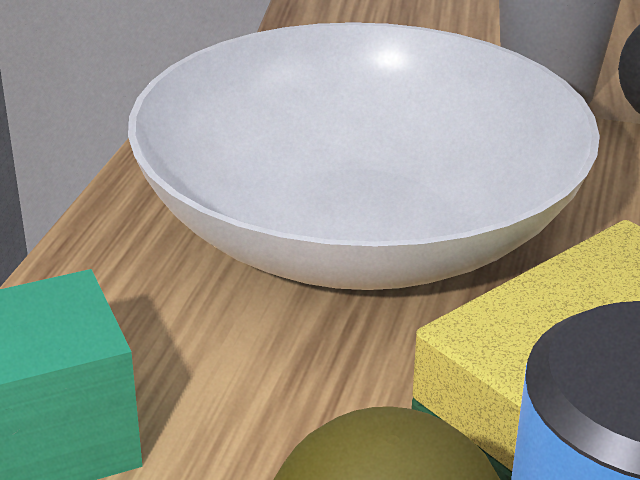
The camera depth at the spot at pixel (x=418, y=434) is 319 millimeters.
The estimated depth of the spot at pixel (x=450, y=356) from the camera is 397 millimeters.
Depth comparison of the spot at pixel (x=621, y=422) and the bowl at (x=362, y=151): the farther is the bowl at (x=362, y=151).
The estimated depth of the spot at pixel (x=426, y=399) from the camera is 416 millimeters.
The spot at pixel (x=637, y=39) has a depth from the camera of 583 millimeters.
Along the camera's viewing axis, the spot at pixel (x=280, y=166) is 557 millimeters out.
The spot at pixel (x=417, y=237) lies at a distance from the bowl at (x=362, y=151) of about 73 millimeters.
